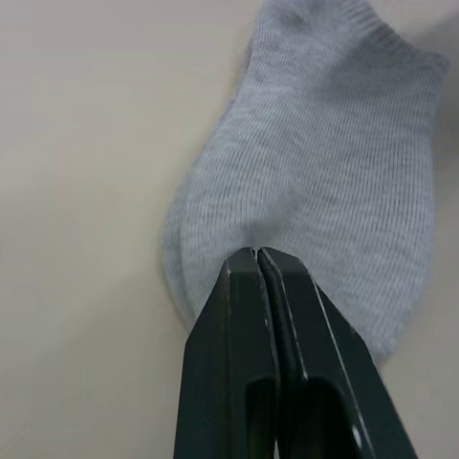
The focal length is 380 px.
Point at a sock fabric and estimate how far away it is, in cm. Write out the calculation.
Pixel: (313, 169)
Endpoints: (203, 151), (431, 189)
Span in the image = sqrt((431 - 203)^2 + (189 - 151)^2) = 231 px
Real span ≈ 7.3 cm
Depth = focal length * real span / span in the image = 380 * 7.3 / 231 = 12.0 cm
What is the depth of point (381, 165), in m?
0.120
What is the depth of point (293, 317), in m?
0.064
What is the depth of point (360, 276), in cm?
10.1
